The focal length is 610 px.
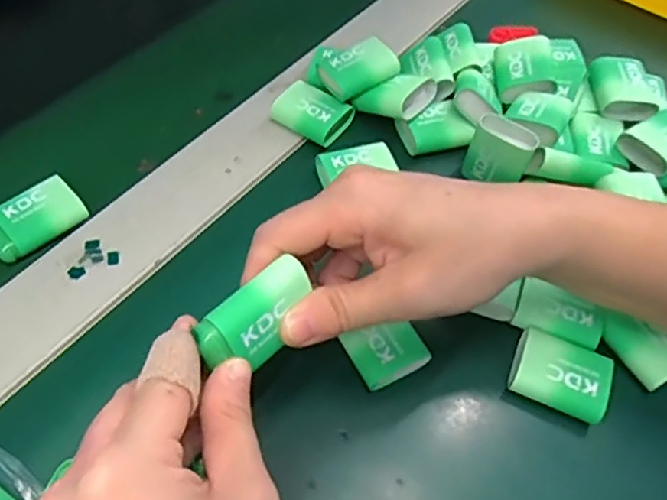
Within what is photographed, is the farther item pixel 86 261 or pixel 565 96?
pixel 565 96

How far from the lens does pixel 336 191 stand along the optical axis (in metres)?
0.236

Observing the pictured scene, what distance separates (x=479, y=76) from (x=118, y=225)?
0.242m

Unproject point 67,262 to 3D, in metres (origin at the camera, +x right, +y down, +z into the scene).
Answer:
(-0.141, 0.007, 0.316)

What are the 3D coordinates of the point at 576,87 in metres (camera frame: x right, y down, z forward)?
(0.154, -0.103, 0.392)

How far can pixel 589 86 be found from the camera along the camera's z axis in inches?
16.23

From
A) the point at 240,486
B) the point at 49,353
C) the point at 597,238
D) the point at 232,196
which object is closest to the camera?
the point at 240,486

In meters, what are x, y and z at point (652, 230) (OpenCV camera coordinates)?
(0.131, -0.008, 0.257)

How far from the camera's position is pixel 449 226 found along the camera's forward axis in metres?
0.230

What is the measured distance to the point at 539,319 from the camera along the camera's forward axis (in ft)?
1.012

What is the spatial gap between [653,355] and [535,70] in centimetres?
18.3

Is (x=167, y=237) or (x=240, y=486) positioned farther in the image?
(x=167, y=237)

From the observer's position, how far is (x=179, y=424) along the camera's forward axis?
18.4 cm

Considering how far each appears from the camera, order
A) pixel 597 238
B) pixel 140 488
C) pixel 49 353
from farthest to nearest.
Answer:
pixel 49 353, pixel 597 238, pixel 140 488

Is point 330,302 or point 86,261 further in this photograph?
point 86,261

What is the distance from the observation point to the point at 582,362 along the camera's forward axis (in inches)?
11.65

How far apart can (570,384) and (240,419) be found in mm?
164

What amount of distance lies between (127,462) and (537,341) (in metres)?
0.210

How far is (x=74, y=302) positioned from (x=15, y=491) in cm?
9.3

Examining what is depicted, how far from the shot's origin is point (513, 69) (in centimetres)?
38.8

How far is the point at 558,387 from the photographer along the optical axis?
28.8 centimetres

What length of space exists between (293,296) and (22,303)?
15.8 cm

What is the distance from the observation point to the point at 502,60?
400 mm
